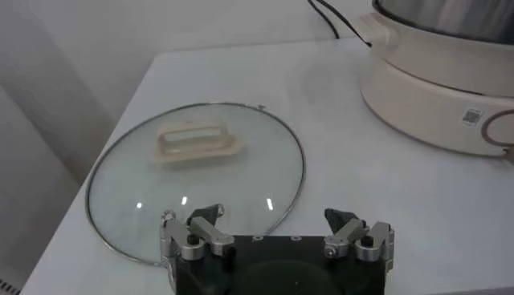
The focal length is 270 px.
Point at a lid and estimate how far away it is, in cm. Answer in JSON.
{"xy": [211, 154], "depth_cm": 32.6}
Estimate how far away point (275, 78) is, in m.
0.527
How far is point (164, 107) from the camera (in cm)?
46.9
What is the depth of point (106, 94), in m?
0.690
